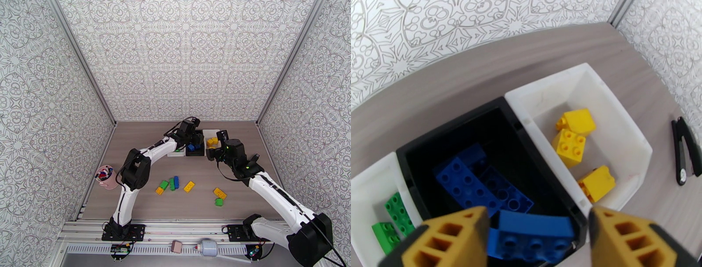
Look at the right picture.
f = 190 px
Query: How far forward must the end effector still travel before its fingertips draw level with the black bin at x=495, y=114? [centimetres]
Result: Roughly 10.4cm ahead of the tips.
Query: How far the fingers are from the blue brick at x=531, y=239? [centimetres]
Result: 1.3cm, roughly.
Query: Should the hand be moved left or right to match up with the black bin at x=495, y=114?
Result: Left for the black bin at x=495, y=114.
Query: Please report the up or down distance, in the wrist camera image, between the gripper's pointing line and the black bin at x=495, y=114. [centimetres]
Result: Roughly 1.6cm up.
